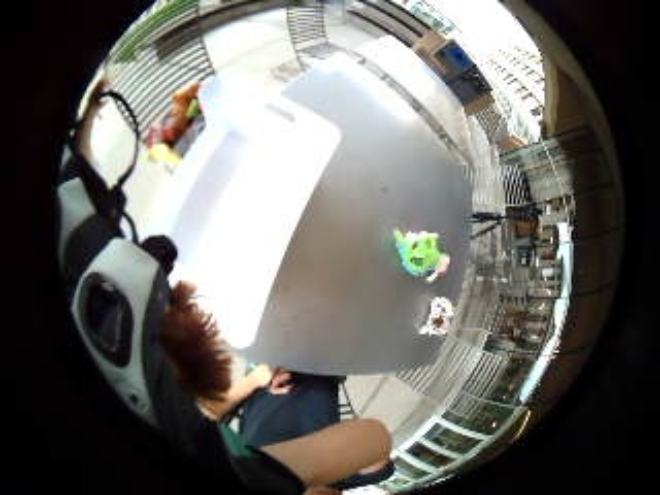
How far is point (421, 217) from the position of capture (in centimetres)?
48.0

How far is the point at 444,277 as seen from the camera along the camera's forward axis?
1.749 feet
